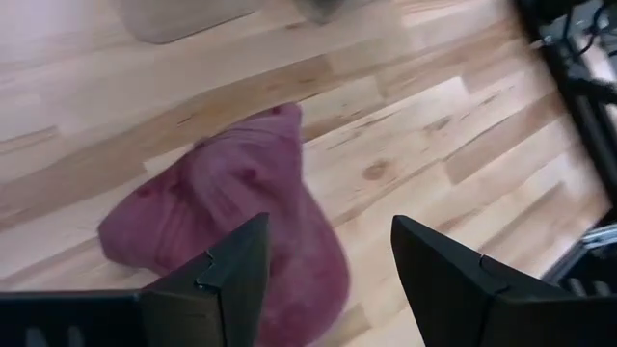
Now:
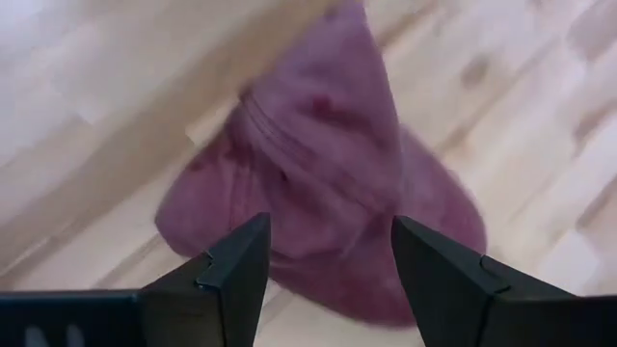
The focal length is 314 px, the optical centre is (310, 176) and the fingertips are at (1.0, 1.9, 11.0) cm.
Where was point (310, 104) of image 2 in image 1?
[241, 173]
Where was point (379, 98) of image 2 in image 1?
[291, 179]
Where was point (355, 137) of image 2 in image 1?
[268, 202]
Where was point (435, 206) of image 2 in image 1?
[316, 263]
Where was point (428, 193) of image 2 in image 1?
[314, 252]
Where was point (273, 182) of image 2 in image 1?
[201, 220]
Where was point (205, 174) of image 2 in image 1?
[150, 201]
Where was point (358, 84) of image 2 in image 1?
[278, 166]
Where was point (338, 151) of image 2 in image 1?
[253, 210]
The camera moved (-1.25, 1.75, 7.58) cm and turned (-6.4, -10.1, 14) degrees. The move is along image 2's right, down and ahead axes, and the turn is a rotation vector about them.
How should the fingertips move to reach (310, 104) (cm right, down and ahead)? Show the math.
Same point in image 1: (241, 173)
Lens distortion: small
Without the rotation = (241, 173) rotated by (6.4, 10.1, -14) degrees = (294, 148)
Shift in y = 148 - 104 = 44 px
Pixels from centre = 148 - 176 = -28 px
Depth = (focal length * move down - pixels from centre * move ahead) / shift = (314 * 1.75 - (-28) * 7.58) / 44 = (549.5 - (-212.24)) / 44 = 761.74 / 44 = 17.3 cm
Right of the camera = (x - centre x) * depth / focal length = (310 - 310) * 17.3 / 314 = 0.0 cm
Down from the camera = (y - centre y) * depth / focal length = (104 - 176) * 17.3 / 314 = -4.0 cm
Offset = (right, down, depth) - fingertips = (0.0, -4.0, 17.3) - (1.0, 1.9, 11.0) = (-1.0, -5.9, 6.3) cm
Between the fingers? no
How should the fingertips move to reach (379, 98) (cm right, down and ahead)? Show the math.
Same point in image 1: (291, 179)
Lens distortion: small
Without the rotation = (291, 179) rotated by (6.4, 10.1, -14) degrees = (343, 142)
Shift in y = 142 - 98 = 44 px
Pixels from centre = 142 - 176 = -34 px
Depth = (focal length * move down - pixels from centre * move ahead) / shift = (314 * 1.75 - (-34) * 7.58) / 44 = (549.5 - (-257.72)) / 44 = 807.22 / 44 = 18.3 cm
Right of the camera = (x - centre x) * depth / focal length = (379 - 310) * 18.3 / 314 = 4.0 cm
Down from the camera = (y - centre y) * depth / focal length = (98 - 176) * 18.3 / 314 = -4.5 cm
Offset = (right, down, depth) - fingertips = (4.0, -4.5, 18.3) - (1.0, 1.9, 11.0) = (3.0, -6.4, 7.3) cm
Between the fingers? no
